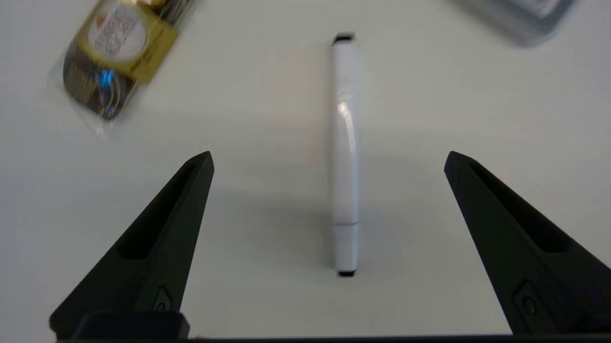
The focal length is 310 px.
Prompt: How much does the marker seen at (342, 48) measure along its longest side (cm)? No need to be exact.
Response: 16 cm.

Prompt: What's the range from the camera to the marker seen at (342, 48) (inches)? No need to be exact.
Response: 8 in.

